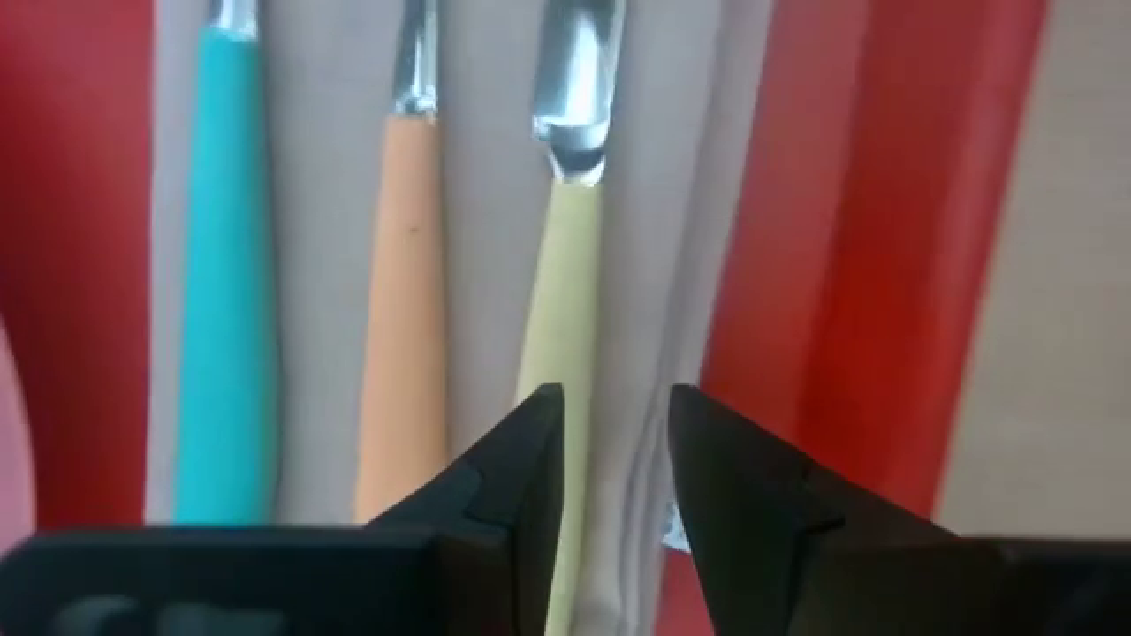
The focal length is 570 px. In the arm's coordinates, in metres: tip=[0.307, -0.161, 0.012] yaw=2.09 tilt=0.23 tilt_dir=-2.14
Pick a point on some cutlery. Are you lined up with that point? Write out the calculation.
Cutlery: at (575, 267)
Spot straight below the gripper: (620, 404)
Error right in the image ~ -0.008 m
Error up in the image ~ 0.028 m
Image right, in the arm's axes = (cos(yaw), sin(yaw)) = (cos(2.09), sin(2.09)) = (-0.496, 0.868)
Image up, in the arm's axes = (-sin(yaw), cos(yaw)) = (-0.868, -0.496)
Move = error right * image right + error up * image up = -0.008 * (-0.496, 0.868) + 0.028 * (-0.868, -0.496) = (-0.020, -0.021) m
Target = tip + move = (0.307, -0.161) + (-0.020, -0.021) = (0.287, -0.182) m
Length of the move = sqrt((-0.020)**2 + (-0.021)**2) = 0.029 m
Lined up (within 0.02 m)? 0.029 >= 0.02, so no
